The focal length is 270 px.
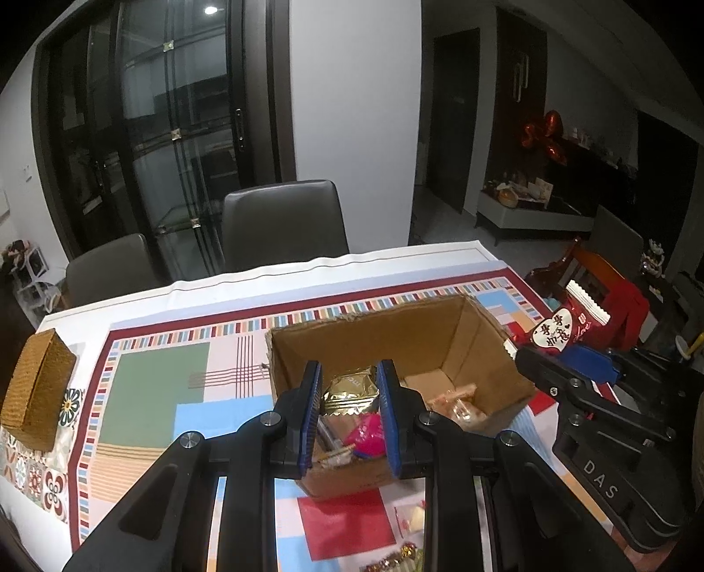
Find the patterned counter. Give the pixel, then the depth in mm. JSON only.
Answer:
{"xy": [153, 387], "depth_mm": 349}

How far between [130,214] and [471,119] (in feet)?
9.586

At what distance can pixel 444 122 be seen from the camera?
249.8cm

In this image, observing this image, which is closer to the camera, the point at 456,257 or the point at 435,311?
the point at 435,311

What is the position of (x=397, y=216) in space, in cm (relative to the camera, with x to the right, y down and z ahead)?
(26.0, -44.5, 138.9)

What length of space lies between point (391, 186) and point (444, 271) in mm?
850

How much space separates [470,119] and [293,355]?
9.294 feet

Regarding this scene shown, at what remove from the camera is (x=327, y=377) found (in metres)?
0.311

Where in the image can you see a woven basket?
(37, 387)

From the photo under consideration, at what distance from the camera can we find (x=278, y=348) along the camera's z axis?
26.7 cm

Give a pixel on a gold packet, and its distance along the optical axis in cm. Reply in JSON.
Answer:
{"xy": [350, 389], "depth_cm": 11.8}

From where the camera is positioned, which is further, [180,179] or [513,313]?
[180,179]

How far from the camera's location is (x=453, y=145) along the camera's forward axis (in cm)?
246.5

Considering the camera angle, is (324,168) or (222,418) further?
(324,168)

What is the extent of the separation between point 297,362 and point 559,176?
122.65 inches

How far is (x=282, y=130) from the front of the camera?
98.6 centimetres

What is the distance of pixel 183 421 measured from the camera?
31.3 cm

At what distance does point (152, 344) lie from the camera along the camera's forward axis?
0.419 meters

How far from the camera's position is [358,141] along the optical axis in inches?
42.81

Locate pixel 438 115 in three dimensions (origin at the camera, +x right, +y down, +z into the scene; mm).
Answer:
(1066, -2206, 2568)
